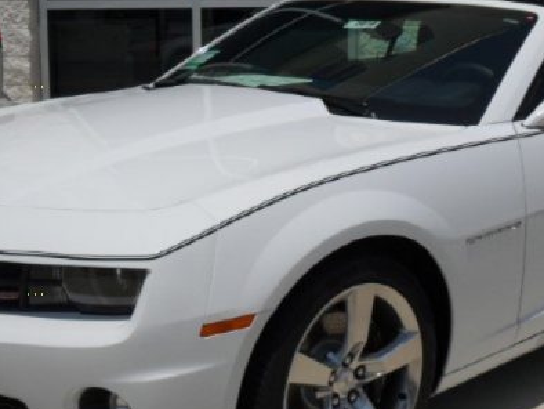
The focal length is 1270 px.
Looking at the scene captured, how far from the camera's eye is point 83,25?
10.4 meters

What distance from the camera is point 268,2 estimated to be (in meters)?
10.3

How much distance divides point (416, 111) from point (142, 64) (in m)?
6.58

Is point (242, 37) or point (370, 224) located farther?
point (242, 37)

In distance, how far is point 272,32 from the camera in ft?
16.8

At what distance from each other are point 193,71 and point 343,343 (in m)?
1.88

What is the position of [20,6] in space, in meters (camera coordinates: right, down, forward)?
(-1.97, -1.55, 10.01)

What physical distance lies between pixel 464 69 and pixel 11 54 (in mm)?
6399

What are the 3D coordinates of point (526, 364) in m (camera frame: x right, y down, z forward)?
(0.99, 0.62, 4.88)

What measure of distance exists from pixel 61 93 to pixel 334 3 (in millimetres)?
5712

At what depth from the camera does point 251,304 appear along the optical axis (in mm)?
3202

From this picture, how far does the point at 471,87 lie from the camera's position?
426 centimetres

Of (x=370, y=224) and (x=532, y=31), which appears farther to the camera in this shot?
(x=532, y=31)

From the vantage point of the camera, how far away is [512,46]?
14.5 feet

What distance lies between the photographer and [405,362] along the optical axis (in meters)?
3.71

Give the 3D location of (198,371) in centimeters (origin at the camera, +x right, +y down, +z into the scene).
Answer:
(-18, 41, 315)

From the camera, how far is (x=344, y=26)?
486 cm

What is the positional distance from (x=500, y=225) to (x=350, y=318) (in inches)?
26.0

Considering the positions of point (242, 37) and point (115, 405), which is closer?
point (115, 405)

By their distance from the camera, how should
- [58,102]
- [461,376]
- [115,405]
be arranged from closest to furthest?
1. [115,405]
2. [461,376]
3. [58,102]

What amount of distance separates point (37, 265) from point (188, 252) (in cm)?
40

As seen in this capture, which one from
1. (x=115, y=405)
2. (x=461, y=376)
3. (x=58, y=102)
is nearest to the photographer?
(x=115, y=405)

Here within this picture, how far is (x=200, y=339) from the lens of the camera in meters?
3.14
